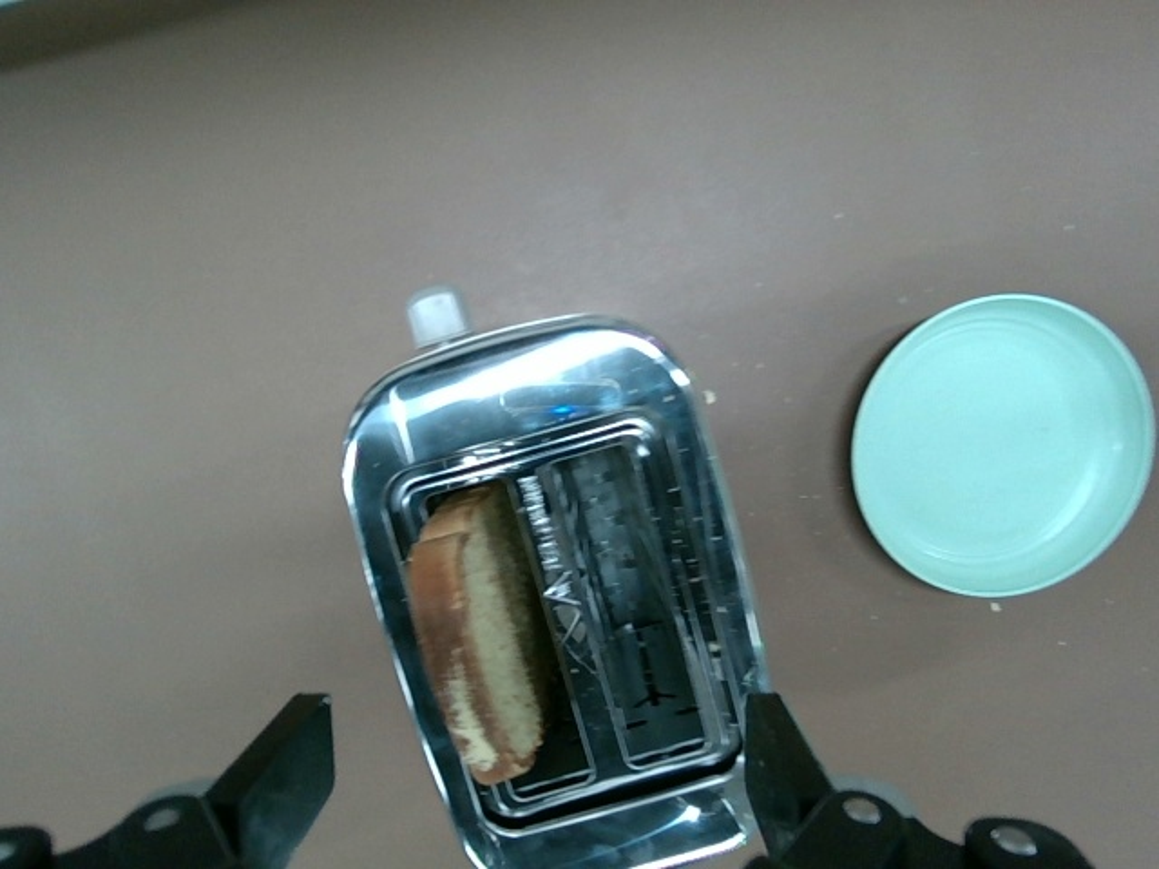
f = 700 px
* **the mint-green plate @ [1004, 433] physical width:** 19.9 centimetres.
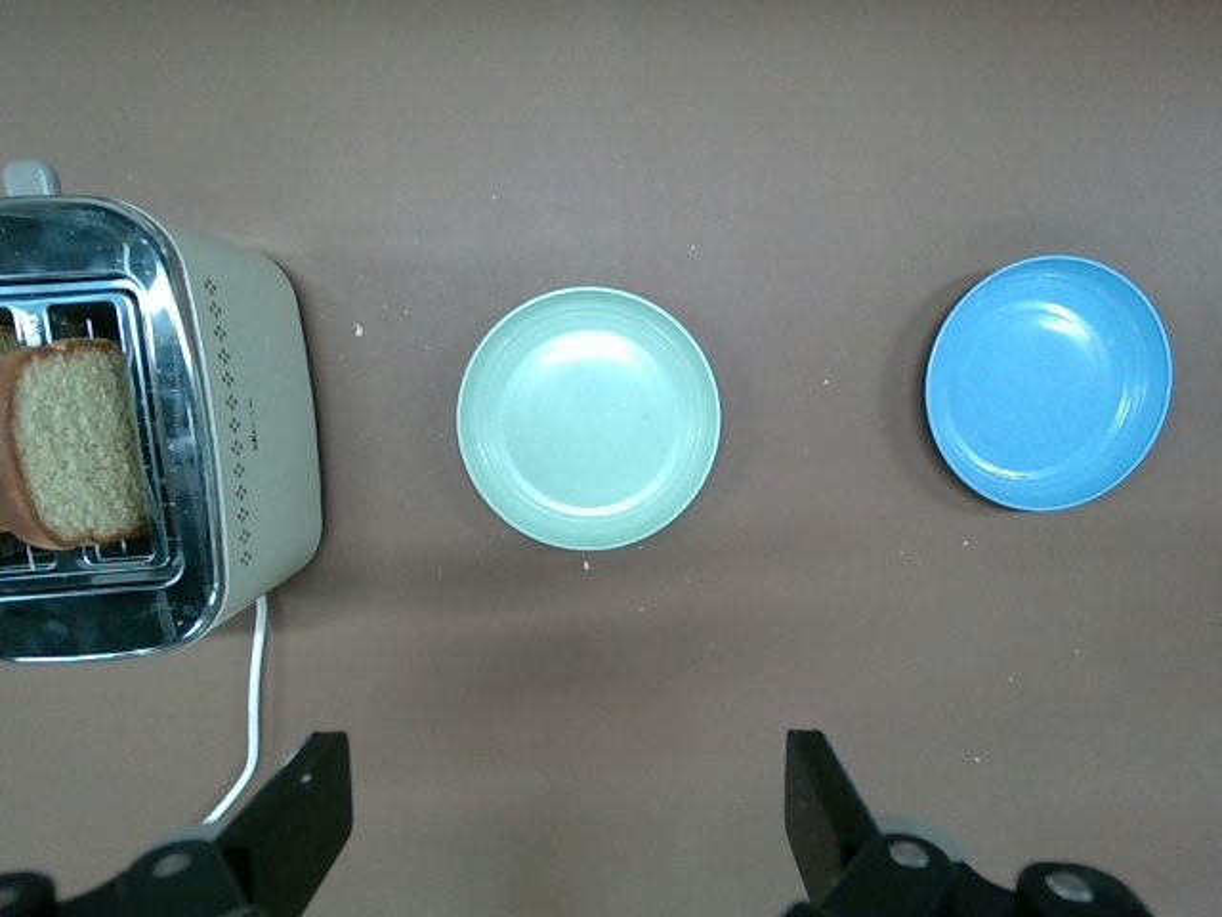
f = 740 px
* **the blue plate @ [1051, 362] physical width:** 19.4 centimetres.
